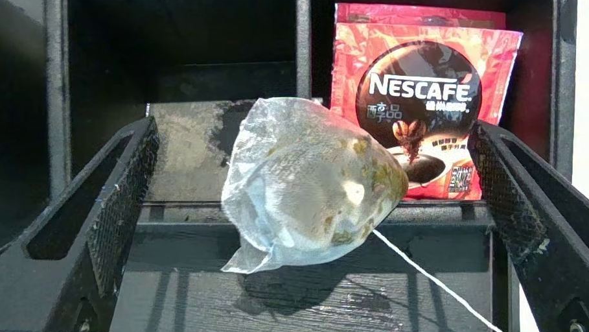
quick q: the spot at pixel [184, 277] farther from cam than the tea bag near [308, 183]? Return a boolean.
true
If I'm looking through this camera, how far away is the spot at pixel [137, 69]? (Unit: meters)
0.184
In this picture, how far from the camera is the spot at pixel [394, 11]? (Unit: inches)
6.1
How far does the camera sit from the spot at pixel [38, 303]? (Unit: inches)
2.4
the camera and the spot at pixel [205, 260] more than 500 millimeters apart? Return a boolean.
false
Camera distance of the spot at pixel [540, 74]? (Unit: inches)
5.5
